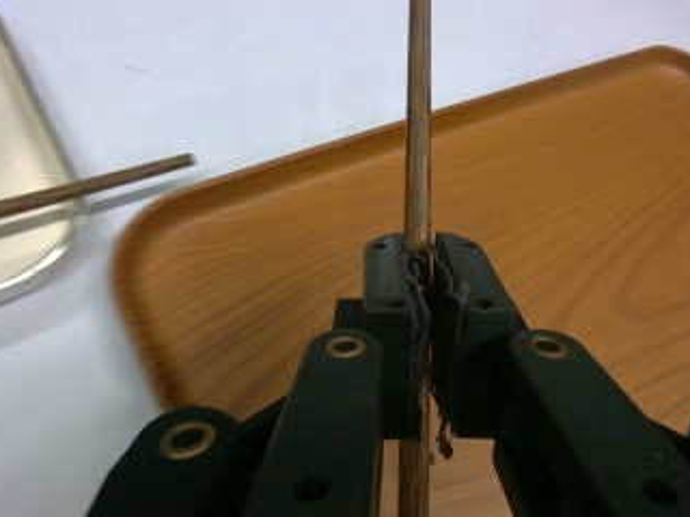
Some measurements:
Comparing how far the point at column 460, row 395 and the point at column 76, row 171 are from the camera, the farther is the point at column 76, row 171.
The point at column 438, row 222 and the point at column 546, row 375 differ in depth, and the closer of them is the point at column 546, row 375.
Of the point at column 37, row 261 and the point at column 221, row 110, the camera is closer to the point at column 37, row 261.
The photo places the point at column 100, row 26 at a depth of 229 mm.
